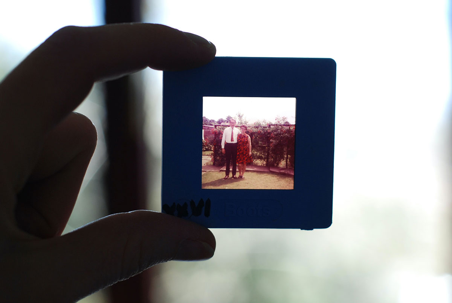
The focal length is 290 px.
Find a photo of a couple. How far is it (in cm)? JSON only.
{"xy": [248, 144], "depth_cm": 8.4}
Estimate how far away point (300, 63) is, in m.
0.09
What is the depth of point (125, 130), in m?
0.10
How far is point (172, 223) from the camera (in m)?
0.08
